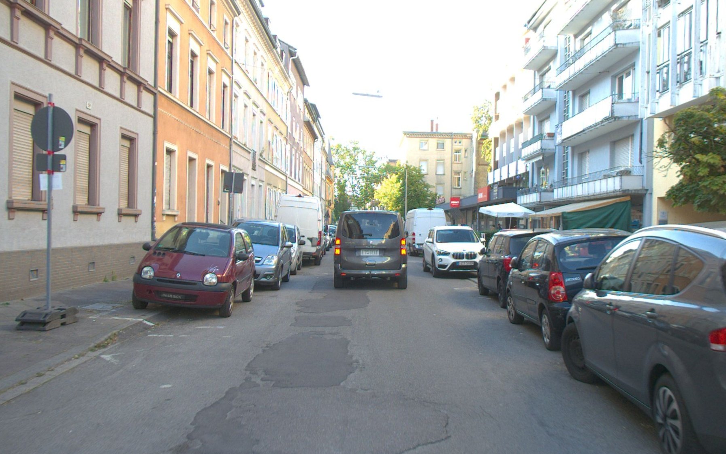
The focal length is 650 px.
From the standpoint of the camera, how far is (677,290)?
459 cm

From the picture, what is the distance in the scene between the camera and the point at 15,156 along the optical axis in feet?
37.6

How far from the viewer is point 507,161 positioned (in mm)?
75186

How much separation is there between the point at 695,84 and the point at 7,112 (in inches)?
717

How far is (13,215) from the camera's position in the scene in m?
11.2

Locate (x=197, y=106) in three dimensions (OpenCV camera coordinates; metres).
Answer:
(-5.83, -4.04, 23.18)

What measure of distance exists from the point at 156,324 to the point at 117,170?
694 cm

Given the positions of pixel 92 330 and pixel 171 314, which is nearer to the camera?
pixel 92 330

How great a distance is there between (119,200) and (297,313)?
21.7 feet

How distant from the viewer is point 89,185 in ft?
47.9

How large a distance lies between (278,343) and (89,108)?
8126 mm

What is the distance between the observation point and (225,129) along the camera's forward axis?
2816 centimetres

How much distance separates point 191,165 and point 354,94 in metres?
9.01

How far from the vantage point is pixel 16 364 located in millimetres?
6991

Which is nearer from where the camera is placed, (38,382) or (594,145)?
(38,382)

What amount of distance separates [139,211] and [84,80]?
4.08 meters

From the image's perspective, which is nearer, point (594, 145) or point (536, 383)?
point (536, 383)

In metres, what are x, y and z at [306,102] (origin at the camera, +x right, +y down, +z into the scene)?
(-5.37, -11.31, 62.65)

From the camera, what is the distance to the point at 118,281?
15.4 meters

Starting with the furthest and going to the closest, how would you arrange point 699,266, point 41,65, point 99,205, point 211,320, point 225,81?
point 225,81 → point 99,205 → point 41,65 → point 211,320 → point 699,266

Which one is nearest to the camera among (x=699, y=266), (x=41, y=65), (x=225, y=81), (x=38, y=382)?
(x=699, y=266)

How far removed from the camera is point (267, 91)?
39.1 meters

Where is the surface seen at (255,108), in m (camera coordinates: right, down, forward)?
(-5.73, -6.03, 34.87)
